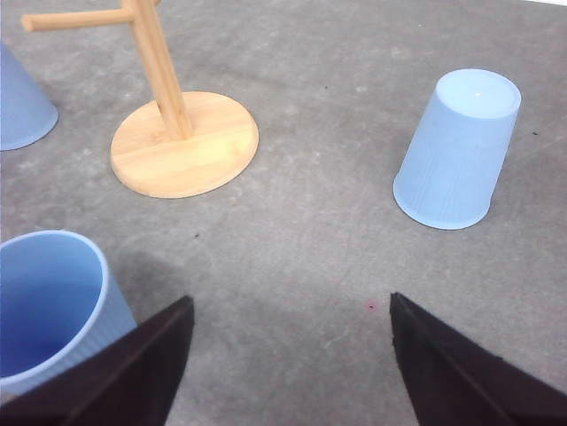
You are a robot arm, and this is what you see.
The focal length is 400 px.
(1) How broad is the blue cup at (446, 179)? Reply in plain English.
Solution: The width across the blue cup at (446, 179) works out to 6.7 centimetres.
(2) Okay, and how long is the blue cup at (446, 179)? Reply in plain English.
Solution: Along its longest axis, the blue cup at (446, 179) measures 12.7 centimetres.
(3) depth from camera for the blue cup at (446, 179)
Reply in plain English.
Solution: The depth of the blue cup at (446, 179) is 31.0 centimetres.
